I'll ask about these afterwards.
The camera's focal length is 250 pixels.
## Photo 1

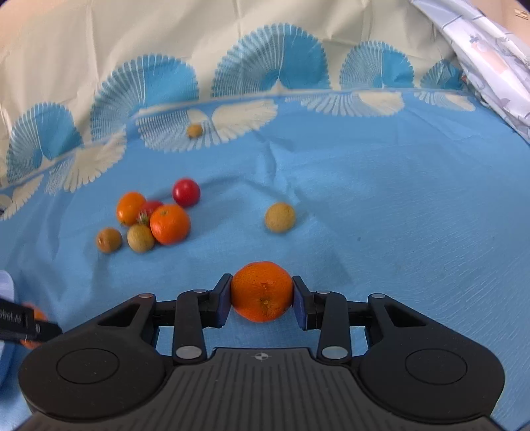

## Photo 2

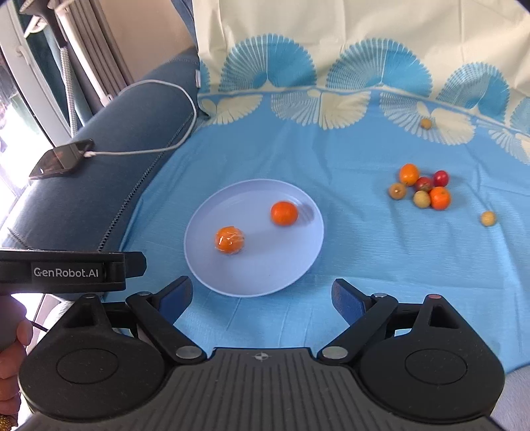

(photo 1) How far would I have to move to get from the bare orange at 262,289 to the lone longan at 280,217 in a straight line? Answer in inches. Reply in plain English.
Close to 3.7 inches.
